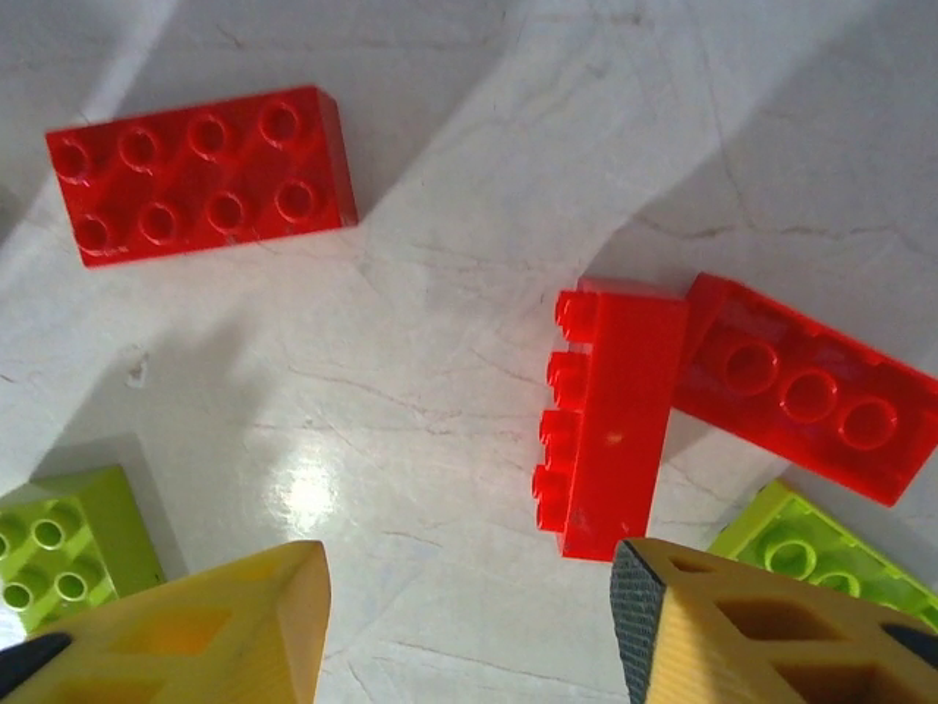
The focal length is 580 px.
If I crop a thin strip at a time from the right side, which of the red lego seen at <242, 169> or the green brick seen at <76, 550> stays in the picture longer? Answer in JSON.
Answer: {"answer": "the green brick"}
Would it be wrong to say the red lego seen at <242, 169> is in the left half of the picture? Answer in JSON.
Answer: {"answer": "no"}
